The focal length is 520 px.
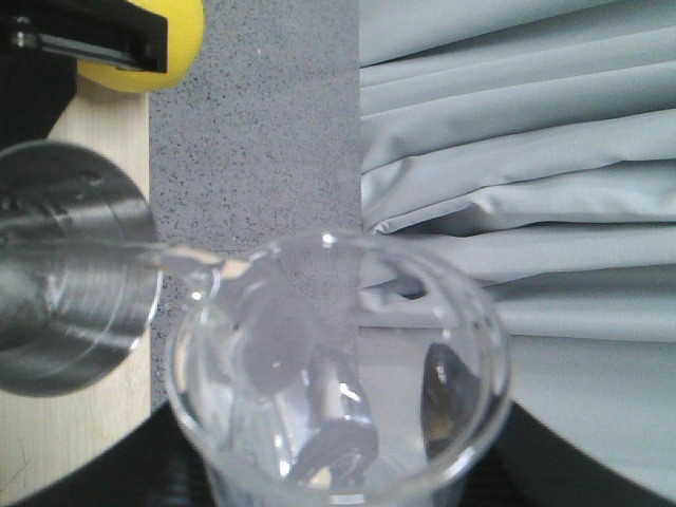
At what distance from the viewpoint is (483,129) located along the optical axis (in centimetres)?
52.2

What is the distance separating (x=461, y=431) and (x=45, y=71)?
0.118 meters

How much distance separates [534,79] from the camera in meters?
0.490

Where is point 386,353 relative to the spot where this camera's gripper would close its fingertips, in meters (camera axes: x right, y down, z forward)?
(0.010, -0.005, 0.007)

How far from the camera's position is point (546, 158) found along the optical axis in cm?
47.5

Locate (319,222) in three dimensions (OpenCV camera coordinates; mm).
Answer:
(-21, -19, 485)

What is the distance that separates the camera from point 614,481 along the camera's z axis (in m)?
0.065

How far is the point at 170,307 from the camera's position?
0.311 meters

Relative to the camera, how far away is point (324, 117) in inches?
19.64

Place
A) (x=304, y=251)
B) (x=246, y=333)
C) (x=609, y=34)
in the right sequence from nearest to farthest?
(x=246, y=333) < (x=304, y=251) < (x=609, y=34)

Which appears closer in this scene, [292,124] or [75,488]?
[75,488]

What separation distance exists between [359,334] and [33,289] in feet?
0.246

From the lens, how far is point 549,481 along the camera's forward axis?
6.5 centimetres

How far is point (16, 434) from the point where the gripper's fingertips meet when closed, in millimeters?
165

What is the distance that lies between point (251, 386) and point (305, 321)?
17mm

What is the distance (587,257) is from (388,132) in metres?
0.235

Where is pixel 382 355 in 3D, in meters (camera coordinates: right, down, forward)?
(0.010, 0.027, 0.122)

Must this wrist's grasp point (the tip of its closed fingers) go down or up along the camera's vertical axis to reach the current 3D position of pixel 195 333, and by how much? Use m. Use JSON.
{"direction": "up", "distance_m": 0.017}

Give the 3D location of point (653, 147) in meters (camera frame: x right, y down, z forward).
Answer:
(0.263, -0.080, 0.442)

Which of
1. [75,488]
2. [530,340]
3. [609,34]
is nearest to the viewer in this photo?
[75,488]

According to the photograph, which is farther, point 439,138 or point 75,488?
point 439,138

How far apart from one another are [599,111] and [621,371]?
246 millimetres

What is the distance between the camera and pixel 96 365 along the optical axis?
10.5cm

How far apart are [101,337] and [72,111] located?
164 millimetres

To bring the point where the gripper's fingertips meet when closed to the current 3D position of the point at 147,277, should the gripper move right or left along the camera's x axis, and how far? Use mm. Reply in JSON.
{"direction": "left", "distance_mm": 44}

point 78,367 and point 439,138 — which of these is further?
point 439,138

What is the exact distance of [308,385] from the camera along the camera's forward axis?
0.103m
